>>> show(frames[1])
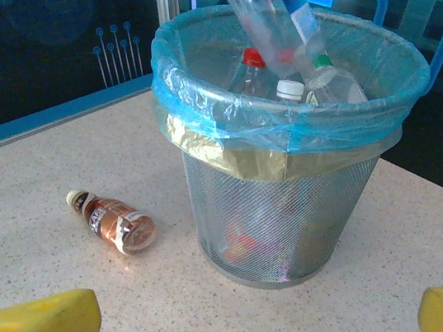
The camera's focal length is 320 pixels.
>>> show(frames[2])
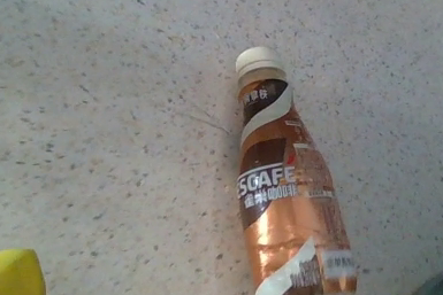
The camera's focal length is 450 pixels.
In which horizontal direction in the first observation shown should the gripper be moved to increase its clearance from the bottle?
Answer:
right
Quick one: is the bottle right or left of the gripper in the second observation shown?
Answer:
right
